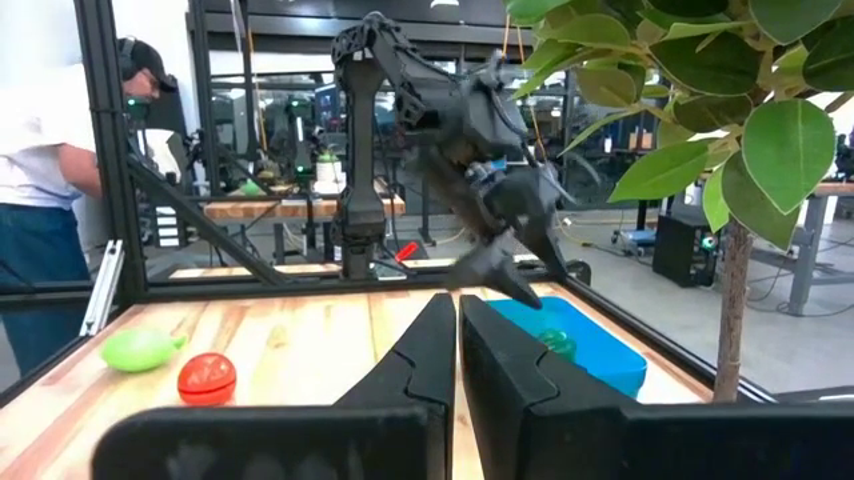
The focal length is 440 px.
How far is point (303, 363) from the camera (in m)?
0.514
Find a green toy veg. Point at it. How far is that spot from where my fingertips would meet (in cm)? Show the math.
Where the fingertips would meet: at (467, 312), depth: about 10.9 cm
Green toy veg: at (138, 351), depth: about 48.0 cm
Ahead = object depth - fingertip depth = 48.0 - 10.9 = 37.1 cm
Right of the fingertips: about -33.1 cm
Down from the fingertips: about 10.8 cm
Total distance = sqrt(ahead^2 + right^2 + down^2) = sqrt(37.1^2 + (-33.1)^2 + 10.8^2) = 50.9 cm
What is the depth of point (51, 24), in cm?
258.1
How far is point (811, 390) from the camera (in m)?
2.050
